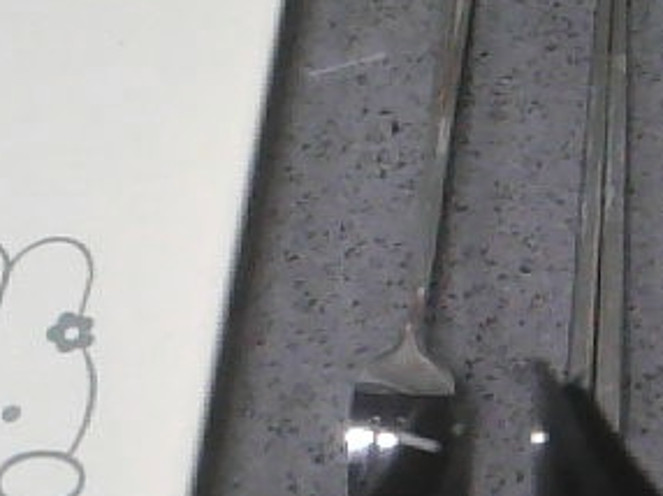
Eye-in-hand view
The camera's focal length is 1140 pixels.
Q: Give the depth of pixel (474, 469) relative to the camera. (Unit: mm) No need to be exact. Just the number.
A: 96
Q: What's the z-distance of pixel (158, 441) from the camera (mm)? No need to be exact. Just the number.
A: 286
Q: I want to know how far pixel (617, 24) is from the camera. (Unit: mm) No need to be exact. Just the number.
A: 329
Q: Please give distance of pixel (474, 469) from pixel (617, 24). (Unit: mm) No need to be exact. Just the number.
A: 258
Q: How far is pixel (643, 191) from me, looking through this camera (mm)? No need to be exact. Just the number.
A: 301
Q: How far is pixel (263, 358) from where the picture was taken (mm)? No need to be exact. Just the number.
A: 295
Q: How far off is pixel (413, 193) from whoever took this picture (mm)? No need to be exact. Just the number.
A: 312
